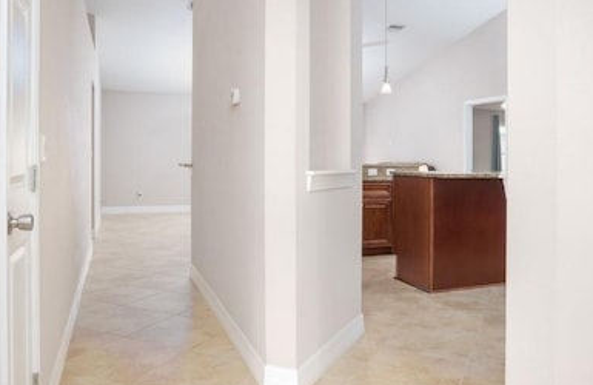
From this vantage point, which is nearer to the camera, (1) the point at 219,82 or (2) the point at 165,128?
(1) the point at 219,82

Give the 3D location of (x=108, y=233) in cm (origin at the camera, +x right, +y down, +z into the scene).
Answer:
(-279, 60, 819)

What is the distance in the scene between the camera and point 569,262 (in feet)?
6.14

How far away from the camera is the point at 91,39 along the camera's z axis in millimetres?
6231

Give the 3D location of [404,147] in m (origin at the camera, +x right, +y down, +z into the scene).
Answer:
(2.06, -0.87, 10.22)

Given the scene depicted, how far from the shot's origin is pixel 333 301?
2.85 meters

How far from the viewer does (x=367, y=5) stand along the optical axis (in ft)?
23.4

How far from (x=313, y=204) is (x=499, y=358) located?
1366 millimetres

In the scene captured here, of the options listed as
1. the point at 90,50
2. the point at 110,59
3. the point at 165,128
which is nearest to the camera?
the point at 90,50

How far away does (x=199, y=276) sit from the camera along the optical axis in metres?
4.52

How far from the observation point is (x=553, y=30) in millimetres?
1800

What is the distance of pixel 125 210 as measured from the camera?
11.3 meters

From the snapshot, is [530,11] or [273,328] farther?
[273,328]

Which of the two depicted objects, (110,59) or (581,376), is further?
(110,59)

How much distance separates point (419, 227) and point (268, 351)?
7.63 feet

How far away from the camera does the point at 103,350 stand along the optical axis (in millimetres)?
3077

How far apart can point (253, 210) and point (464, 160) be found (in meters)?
6.72

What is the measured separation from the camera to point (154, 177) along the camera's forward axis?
11.4 meters

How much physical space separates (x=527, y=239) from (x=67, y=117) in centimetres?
265

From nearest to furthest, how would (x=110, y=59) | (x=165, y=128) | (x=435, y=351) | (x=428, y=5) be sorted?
(x=435, y=351) → (x=428, y=5) → (x=110, y=59) → (x=165, y=128)

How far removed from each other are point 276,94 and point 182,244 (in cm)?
508

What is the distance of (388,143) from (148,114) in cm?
498

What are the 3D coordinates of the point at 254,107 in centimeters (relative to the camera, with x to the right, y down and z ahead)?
(-20, -41, 260)
